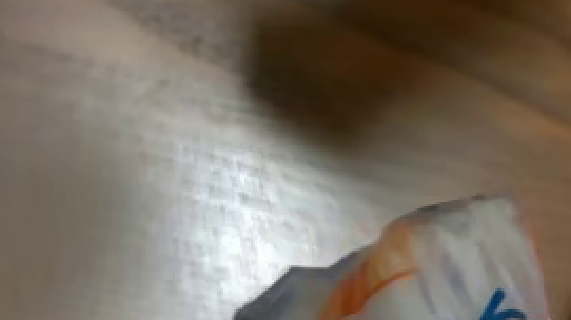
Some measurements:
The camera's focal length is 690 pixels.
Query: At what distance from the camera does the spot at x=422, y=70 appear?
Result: ~0.141 m
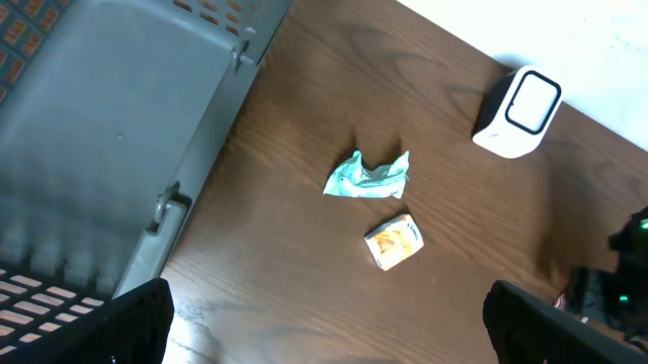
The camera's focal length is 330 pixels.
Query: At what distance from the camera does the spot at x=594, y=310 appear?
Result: ~0.409 m
